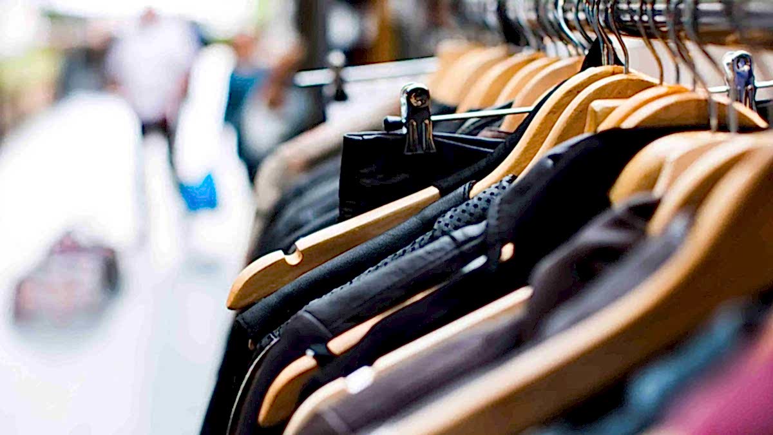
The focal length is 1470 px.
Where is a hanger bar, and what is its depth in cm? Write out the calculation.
Position in the image: (457, 116)
Edges: (384, 124), (533, 109)
Apparent size = √((533 - 384)² + (124 - 109)²) = 150 px
Physical size ≈ 8.5 cm
Distance from the camera = focal length · physical size / apparent size = 1470 · 8.5 / 150 = 83.3 cm
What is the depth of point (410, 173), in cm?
83.1
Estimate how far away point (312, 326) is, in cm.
68.2
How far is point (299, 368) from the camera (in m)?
0.69
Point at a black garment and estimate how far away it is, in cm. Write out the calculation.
Position in the image: (525, 215)
Edges: (250, 392), (661, 128)
Apparent size = √((661 - 250)² + (392 - 128)²) = 488 px
Physical size ≈ 22.2 cm
Distance from the camera = focal length · physical size / apparent size = 1470 · 22.2 / 488 = 66.9 cm
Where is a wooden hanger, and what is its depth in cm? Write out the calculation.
Position in the image: (393, 212)
Edges: (227, 303), (616, 70)
Apparent size = √((616 - 227)² + (303 - 70)²) = 453 px
Physical size ≈ 24.0 cm
Distance from the camera = focal length · physical size / apparent size = 1470 · 24.0 / 453 = 77.9 cm
